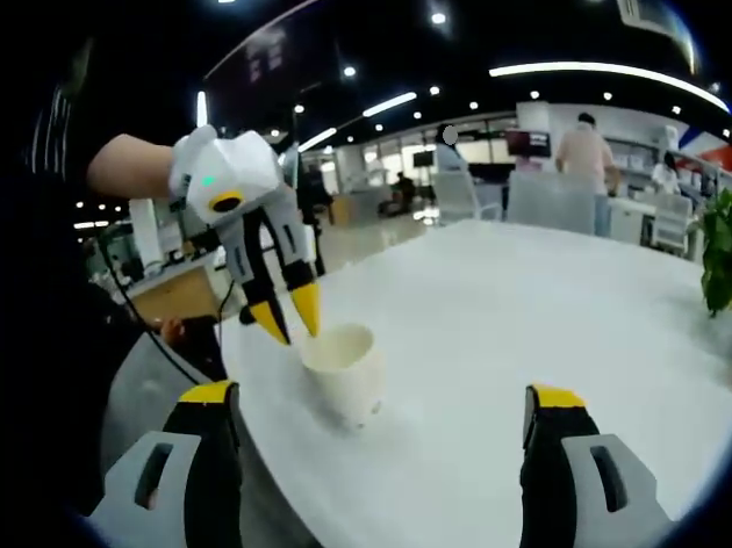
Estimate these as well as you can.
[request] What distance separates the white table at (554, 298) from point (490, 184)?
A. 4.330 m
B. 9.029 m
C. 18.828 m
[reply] A. 4.330 m
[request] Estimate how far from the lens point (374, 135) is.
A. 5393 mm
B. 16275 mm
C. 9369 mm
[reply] A. 5393 mm
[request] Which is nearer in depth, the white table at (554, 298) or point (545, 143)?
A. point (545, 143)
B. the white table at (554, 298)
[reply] B. the white table at (554, 298)
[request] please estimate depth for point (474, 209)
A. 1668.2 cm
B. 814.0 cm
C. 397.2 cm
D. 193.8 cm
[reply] D. 193.8 cm
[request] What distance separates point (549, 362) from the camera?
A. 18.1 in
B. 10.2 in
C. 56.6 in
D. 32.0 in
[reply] B. 10.2 in
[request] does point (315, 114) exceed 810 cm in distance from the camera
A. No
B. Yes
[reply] A. No
